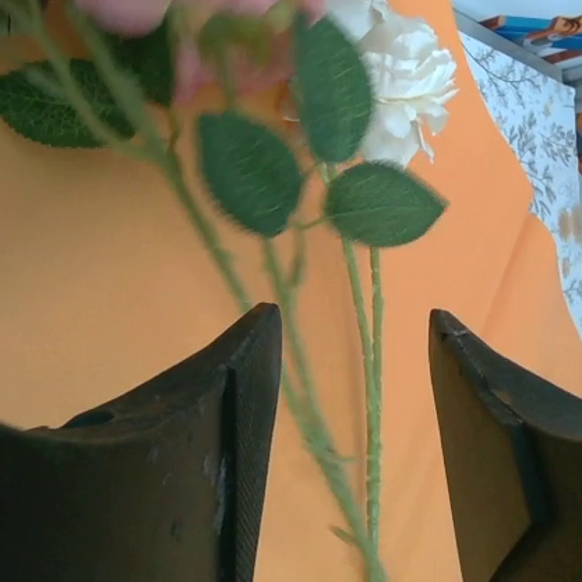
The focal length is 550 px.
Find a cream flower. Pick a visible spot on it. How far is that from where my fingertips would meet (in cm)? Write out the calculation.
Where the fingertips would meet: pixel (353, 316), depth ≈ 14.9 cm
Cream flower: pixel (412, 71), depth ≈ 21.3 cm
Ahead = object depth - fingertip depth = 21.3 - 14.9 = 6.4 cm
Right of the fingertips ≈ 2.3 cm
Down from the fingertips ≈ -8.7 cm
Distance = sqrt(ahead^2 + right^2 + down^2) = sqrt(6.4^2 + 2.3^2 + (-8.7)^2) = 11.0 cm
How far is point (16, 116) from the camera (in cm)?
15.2
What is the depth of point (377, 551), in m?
0.263
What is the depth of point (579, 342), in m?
0.498
